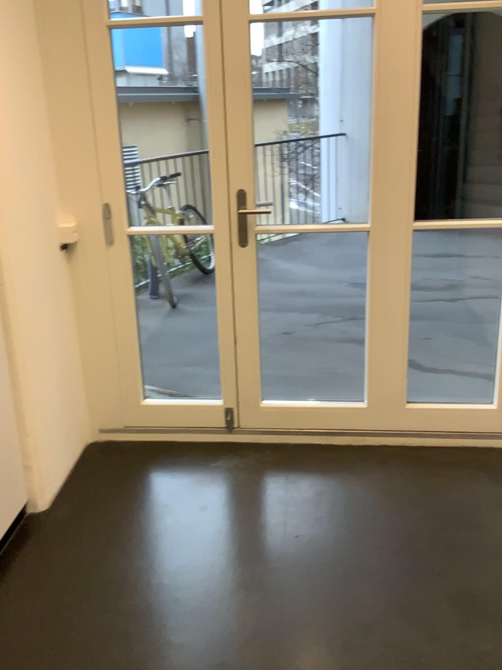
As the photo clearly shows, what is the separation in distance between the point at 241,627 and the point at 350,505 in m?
0.72

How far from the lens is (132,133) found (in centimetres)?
424

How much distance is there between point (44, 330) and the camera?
2544 mm

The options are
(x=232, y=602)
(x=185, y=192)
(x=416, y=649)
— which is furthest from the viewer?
(x=185, y=192)

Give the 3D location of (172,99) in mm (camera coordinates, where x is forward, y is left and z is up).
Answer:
(4337, 516, 1554)

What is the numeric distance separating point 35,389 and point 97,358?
470 millimetres

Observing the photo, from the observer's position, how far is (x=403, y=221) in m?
2.62

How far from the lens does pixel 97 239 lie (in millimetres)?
2721

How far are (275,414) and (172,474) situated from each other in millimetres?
508

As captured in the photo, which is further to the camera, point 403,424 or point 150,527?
point 403,424

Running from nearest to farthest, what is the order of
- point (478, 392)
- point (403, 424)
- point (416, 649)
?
1. point (416, 649)
2. point (403, 424)
3. point (478, 392)

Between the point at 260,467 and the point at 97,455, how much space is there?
71 centimetres

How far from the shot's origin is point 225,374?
9.42 ft

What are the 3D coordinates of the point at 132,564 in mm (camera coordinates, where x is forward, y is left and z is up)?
(2195, 387, -746)

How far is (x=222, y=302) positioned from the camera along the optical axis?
9.05 ft

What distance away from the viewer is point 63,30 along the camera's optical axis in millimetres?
2450

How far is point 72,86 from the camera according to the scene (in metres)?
2.52

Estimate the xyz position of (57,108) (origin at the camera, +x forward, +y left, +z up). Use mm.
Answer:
(2552, 754, 880)

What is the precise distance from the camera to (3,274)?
2198 mm

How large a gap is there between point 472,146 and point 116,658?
11.4 ft

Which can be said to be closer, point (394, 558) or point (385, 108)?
point (394, 558)

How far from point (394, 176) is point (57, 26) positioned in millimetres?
1396

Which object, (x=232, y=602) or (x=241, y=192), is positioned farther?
(x=241, y=192)
